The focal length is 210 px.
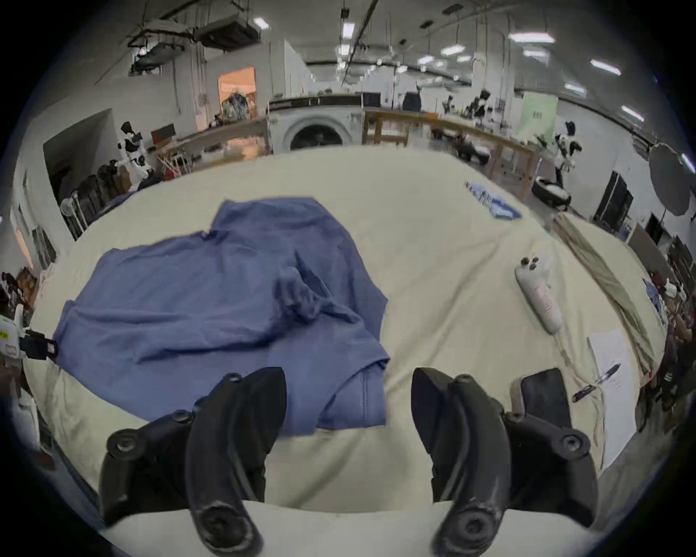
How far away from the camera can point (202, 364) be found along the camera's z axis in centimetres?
17.3

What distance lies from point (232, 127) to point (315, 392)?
1647mm

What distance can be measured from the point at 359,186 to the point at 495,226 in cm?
31.5

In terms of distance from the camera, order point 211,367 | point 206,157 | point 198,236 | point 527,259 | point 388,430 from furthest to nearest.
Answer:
point 206,157 > point 198,236 > point 527,259 > point 211,367 > point 388,430

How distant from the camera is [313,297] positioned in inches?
7.94

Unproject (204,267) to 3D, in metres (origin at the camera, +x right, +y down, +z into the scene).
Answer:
(-0.222, -0.017, 0.270)

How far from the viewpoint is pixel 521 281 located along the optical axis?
0.232 m

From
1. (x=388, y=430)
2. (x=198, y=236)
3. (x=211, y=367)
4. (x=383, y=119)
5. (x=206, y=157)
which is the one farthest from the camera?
(x=206, y=157)

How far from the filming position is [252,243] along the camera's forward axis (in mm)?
291

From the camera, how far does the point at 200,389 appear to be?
15.5 centimetres

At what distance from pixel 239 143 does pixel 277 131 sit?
821 mm

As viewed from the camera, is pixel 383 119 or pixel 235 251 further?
pixel 383 119

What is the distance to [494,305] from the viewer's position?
0.213 metres

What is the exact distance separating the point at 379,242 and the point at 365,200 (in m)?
0.140

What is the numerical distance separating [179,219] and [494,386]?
2.155ft

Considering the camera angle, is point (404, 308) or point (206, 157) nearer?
point (404, 308)

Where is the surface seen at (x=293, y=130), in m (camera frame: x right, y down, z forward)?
(-0.349, -0.951, 1.071)

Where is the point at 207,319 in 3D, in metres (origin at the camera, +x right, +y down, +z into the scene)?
(-0.171, 0.050, 0.211)

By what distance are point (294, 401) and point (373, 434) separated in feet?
0.229

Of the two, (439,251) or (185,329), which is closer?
(185,329)

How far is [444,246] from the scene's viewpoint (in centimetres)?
29.2

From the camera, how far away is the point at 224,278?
255 mm

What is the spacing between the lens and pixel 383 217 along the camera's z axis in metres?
0.347
